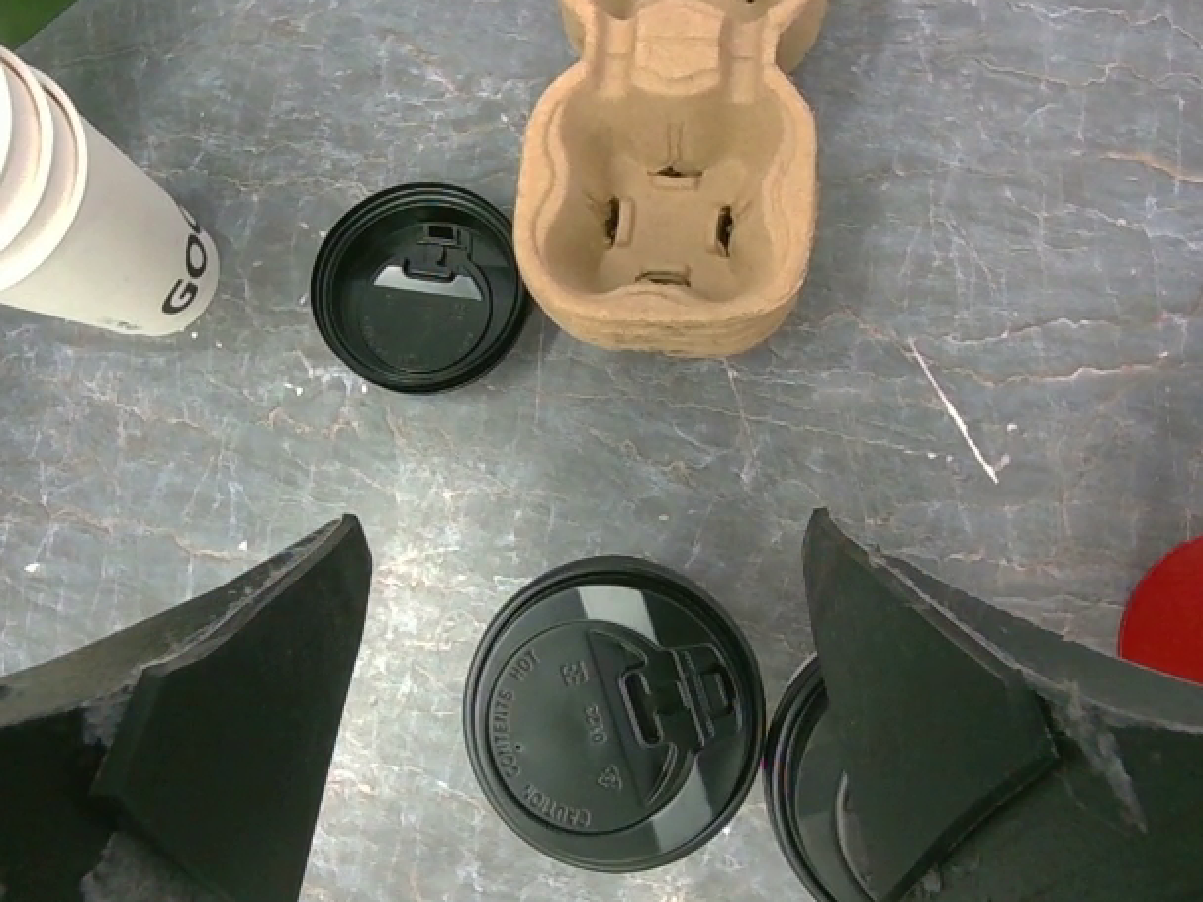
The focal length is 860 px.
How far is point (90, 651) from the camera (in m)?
0.090
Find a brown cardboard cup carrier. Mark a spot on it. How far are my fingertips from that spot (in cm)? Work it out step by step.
Where the fingertips would meet: pixel (584, 536), depth ≈ 15.0 cm
Brown cardboard cup carrier: pixel (669, 151), depth ≈ 33.7 cm
Ahead = object depth - fingertip depth = 33.7 - 15.0 = 18.7 cm
Right of the fingertips ≈ 3.2 cm
Down from the fingertips ≈ -13.1 cm
Distance = sqrt(ahead^2 + right^2 + down^2) = sqrt(18.7^2 + 3.2^2 + (-13.1)^2) = 23.1 cm
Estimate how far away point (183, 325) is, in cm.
40.0
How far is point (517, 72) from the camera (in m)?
0.404
